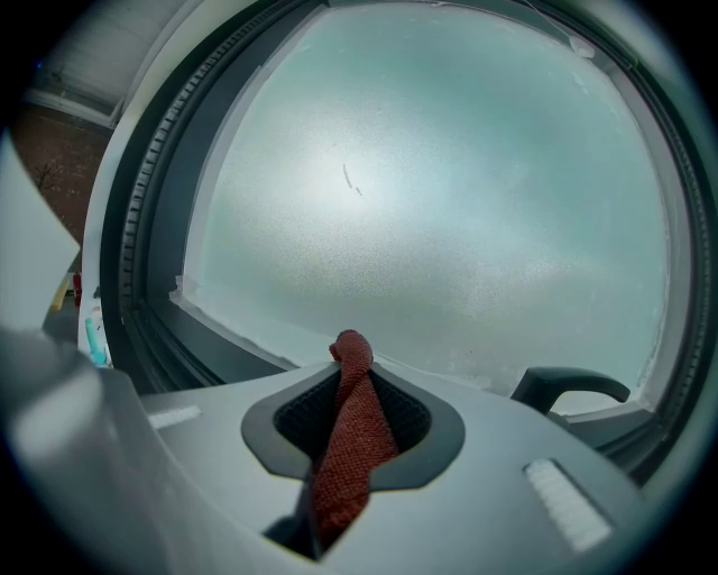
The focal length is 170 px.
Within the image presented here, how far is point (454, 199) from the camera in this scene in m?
0.101

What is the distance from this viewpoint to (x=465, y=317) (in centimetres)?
10.2

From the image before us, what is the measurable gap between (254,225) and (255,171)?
61 millimetres

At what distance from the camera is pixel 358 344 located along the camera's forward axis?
104 mm

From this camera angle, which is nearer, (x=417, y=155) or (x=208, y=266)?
(x=417, y=155)

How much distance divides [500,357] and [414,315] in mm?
74

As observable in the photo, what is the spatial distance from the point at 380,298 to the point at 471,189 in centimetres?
10.2

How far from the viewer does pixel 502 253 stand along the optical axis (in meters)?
0.095

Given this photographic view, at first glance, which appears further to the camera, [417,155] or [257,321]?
[257,321]

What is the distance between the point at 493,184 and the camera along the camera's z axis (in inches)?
3.69

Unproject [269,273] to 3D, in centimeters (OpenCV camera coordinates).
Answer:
(-7.7, -0.7, 13.6)

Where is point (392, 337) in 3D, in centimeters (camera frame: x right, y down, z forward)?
(2.3, 3.9, 11.4)

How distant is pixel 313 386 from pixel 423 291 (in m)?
0.086

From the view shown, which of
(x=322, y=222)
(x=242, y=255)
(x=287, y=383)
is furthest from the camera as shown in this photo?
(x=242, y=255)

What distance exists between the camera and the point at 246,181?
143 mm

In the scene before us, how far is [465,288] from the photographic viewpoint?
102mm

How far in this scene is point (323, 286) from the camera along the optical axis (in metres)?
0.125

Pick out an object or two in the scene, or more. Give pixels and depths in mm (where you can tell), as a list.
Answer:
- cloth [348,438]: 65 mm
- frosted pane [427,191]: 105 mm
- dark window handle [548,384]
